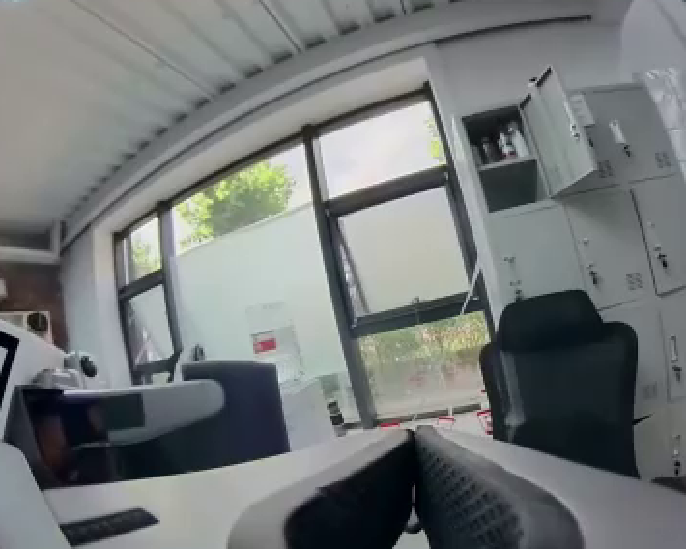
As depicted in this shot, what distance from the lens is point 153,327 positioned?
115.02 inches

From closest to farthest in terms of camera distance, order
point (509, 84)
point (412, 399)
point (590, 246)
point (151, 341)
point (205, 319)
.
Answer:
point (590, 246) → point (509, 84) → point (412, 399) → point (205, 319) → point (151, 341)

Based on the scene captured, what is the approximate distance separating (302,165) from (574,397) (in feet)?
7.39

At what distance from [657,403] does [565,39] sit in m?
2.17

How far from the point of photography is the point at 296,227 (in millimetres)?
2231

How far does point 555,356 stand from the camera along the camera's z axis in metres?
0.78

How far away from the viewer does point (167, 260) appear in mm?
2777

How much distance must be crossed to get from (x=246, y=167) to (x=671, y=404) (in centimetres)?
315.4

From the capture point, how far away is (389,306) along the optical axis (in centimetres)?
200.2

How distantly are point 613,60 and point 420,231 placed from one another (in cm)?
176.0

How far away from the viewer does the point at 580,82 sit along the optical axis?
1.22 metres

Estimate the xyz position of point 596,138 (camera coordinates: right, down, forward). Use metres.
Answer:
(0.971, -0.570, 0.833)

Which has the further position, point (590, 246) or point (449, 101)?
point (449, 101)

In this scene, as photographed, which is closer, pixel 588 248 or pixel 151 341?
pixel 588 248

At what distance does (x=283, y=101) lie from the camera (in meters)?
1.97

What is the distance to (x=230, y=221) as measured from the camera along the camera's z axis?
2.52 meters

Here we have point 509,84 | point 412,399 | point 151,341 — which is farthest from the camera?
point 151,341

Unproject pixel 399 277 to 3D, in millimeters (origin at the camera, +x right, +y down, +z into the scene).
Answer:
(379, 19, 1974)

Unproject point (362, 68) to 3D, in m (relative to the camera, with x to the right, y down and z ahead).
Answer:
(0.074, -1.373, 1.751)

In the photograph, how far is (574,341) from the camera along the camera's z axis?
734 mm

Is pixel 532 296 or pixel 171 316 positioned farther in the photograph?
pixel 171 316

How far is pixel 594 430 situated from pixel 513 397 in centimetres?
29.7

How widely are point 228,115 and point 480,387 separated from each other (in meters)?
2.64
